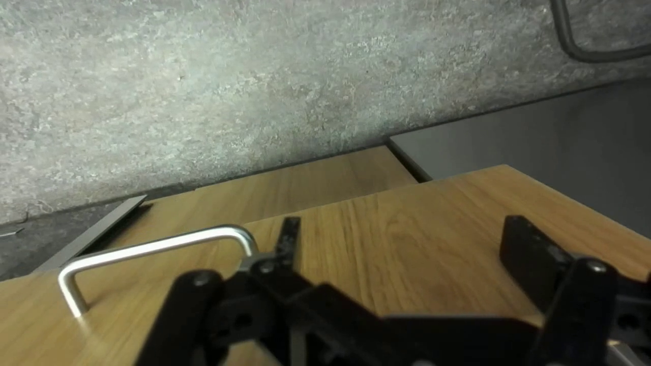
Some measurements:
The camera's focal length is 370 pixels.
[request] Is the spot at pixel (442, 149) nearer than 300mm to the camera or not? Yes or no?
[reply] No
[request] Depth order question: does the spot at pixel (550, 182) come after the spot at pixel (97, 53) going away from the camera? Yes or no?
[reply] No
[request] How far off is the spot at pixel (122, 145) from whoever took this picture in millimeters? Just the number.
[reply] 927
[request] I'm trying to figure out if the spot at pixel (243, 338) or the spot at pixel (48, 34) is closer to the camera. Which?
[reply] spot at pixel (243, 338)
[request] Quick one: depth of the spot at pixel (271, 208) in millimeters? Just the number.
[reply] 602
